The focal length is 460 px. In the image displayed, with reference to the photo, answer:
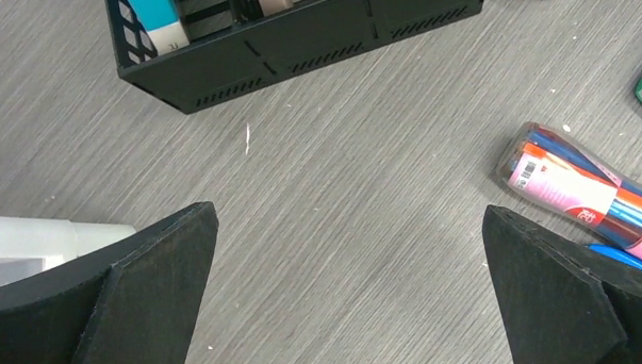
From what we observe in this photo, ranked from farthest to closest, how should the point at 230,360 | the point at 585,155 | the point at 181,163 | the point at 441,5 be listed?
the point at 181,163, the point at 230,360, the point at 441,5, the point at 585,155

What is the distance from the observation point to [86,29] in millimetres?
421

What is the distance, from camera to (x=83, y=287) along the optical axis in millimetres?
83

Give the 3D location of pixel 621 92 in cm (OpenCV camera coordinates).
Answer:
(21.7, -6.5, 31.2)

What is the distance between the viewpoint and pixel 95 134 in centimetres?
40.3

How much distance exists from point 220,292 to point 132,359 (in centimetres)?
26.8

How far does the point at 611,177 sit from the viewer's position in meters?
0.271

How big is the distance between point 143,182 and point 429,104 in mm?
239

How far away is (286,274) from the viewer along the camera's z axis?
0.350 meters

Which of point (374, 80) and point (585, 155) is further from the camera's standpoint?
point (374, 80)

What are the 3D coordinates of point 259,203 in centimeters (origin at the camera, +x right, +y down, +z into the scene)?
(-4.7, 1.6, 36.2)

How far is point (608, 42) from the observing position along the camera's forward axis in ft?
1.045

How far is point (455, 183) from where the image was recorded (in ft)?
1.085

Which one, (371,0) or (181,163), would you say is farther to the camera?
(181,163)

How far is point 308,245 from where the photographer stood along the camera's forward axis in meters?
0.349

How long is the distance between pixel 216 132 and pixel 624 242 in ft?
0.992

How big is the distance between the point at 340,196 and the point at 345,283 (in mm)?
64
